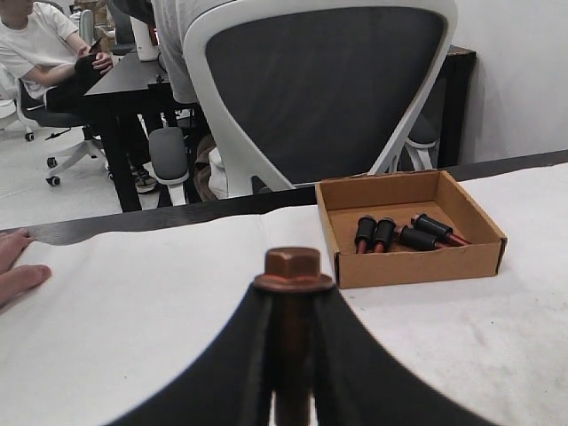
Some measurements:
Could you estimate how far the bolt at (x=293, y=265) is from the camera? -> Approximately 11.1 centimetres
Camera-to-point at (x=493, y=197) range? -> Approximately 53.2 centimetres
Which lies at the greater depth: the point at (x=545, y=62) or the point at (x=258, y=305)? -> The point at (x=545, y=62)
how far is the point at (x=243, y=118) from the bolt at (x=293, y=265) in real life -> Approximately 65.0 centimetres
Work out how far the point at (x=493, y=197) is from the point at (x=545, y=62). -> Approximately 79.6 centimetres
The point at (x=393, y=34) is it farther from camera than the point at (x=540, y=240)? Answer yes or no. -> Yes
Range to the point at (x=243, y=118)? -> Approximately 74.1 centimetres
